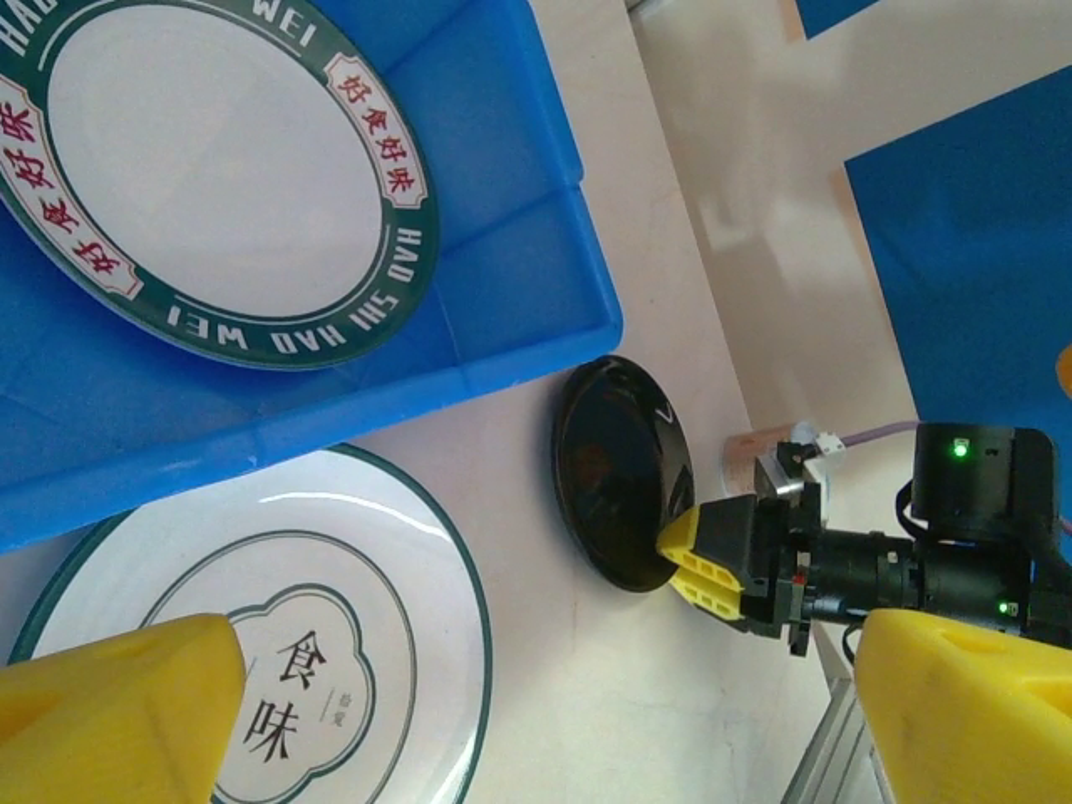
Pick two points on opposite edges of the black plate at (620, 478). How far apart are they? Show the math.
Physical size ≈ 14.8 cm
Edges: (622, 357), (622, 588)
Apparent size = 588 - 357 = 231 px
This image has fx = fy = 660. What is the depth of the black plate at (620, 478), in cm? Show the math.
Depth = focal length · physical size / apparent size = 660 · 14.8 / 231 = 42.3 cm
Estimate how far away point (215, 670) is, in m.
0.088
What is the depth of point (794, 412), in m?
0.646
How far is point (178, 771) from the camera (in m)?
0.080
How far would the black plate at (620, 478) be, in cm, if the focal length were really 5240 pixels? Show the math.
Depth = focal length · physical size / apparent size = 5240 · 14.8 / 231 = 335.7 cm
